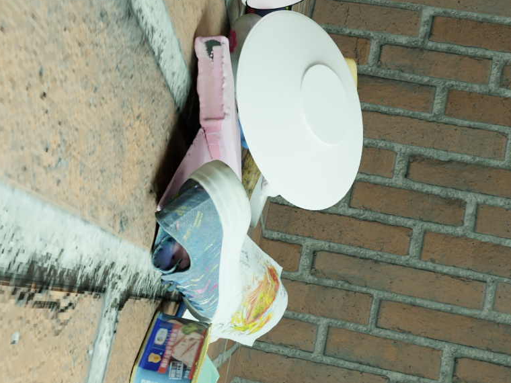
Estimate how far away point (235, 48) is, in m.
0.70
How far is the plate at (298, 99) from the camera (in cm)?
69.7
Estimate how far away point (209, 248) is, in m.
0.54
